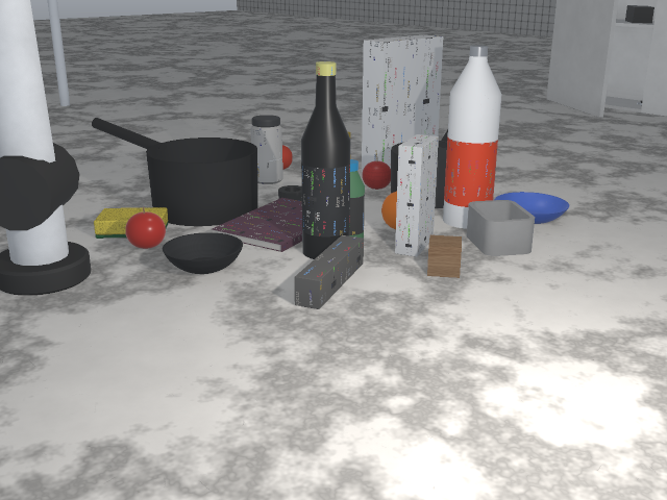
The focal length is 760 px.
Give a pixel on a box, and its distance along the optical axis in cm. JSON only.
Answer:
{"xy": [328, 272], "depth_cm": 104.7}

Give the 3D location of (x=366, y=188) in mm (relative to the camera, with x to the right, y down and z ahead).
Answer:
(68, -129, 1578)

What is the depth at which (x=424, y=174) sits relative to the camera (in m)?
1.18

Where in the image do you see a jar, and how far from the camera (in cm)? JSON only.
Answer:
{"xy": [268, 148], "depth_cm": 156.5}

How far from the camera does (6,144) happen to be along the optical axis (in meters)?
1.02

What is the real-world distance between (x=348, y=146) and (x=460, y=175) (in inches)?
10.01

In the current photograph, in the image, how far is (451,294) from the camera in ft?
3.54

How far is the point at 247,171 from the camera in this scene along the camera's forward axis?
136.3cm

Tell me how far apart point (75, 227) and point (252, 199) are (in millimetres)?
312

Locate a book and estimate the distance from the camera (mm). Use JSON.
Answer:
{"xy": [268, 225], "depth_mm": 1316}

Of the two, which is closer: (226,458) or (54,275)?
(226,458)

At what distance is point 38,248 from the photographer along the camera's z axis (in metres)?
1.08

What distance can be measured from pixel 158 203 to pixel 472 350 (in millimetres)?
685

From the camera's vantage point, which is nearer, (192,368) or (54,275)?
(192,368)

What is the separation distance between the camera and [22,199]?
3.391 ft

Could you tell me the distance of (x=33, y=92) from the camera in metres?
1.02

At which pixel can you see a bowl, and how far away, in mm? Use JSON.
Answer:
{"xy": [538, 204], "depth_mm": 1433}

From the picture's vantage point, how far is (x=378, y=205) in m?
1.47

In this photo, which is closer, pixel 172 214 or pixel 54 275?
pixel 54 275

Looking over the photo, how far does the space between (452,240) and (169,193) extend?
51.3cm

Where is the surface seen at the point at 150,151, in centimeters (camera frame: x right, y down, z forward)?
(-33.6, -18.1, 140.7)
